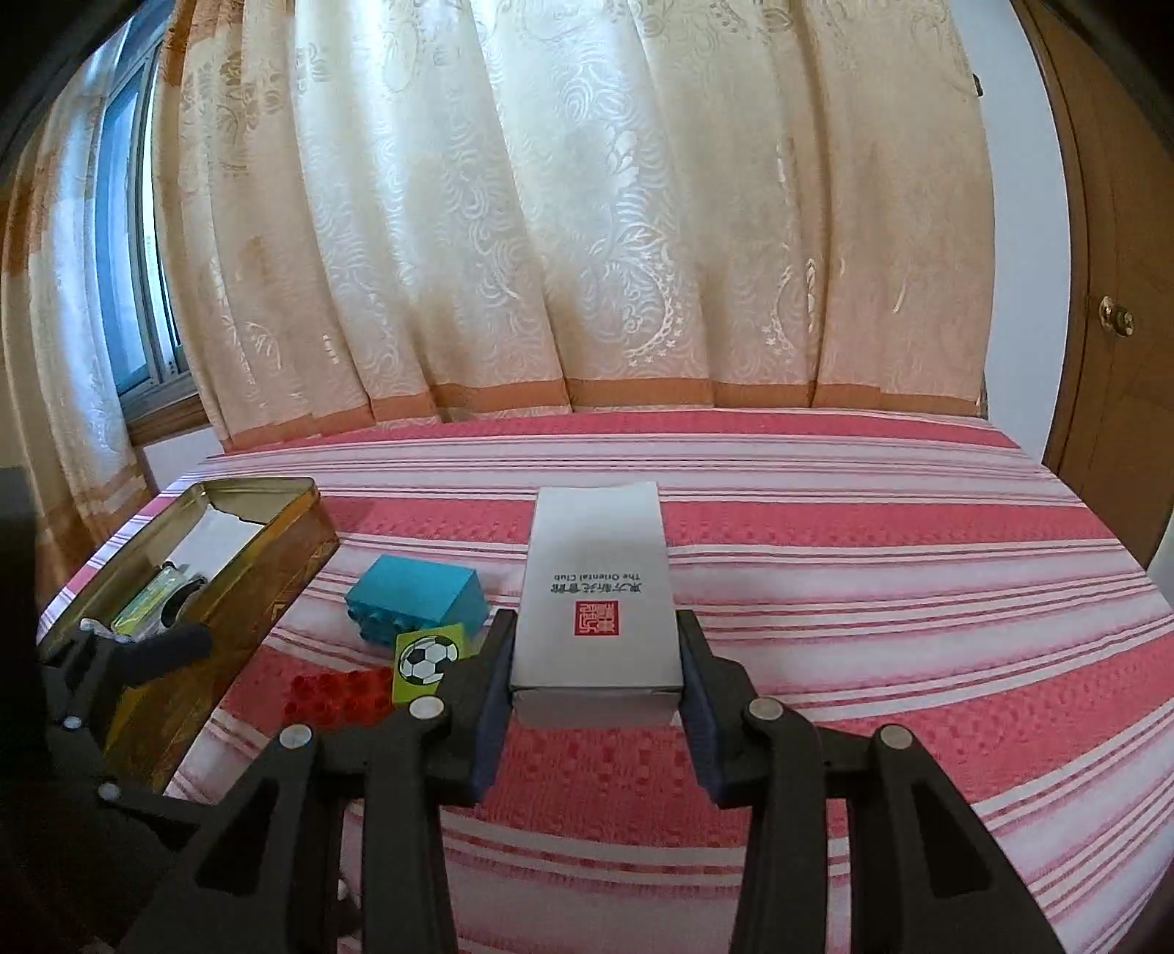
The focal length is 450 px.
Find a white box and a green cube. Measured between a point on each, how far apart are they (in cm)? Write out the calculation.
White box: at (596, 588), depth ≈ 11.8 cm
Green cube: at (428, 656), depth ≈ 16.7 cm
Difference across the image ≈ 7.8 cm
Depth difference = 16.7 − 11.8 = 4.9 cm
Distance = √(difference across the image² + depth difference²) = √(7.8² + 4.9²) = 9.2 cm
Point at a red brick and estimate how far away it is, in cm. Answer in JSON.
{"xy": [333, 694], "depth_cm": 15.7}
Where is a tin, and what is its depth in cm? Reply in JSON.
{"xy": [285, 588], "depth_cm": 23.8}
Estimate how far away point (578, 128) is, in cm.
30.6
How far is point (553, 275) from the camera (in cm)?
40.4
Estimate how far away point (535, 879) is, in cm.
11.2
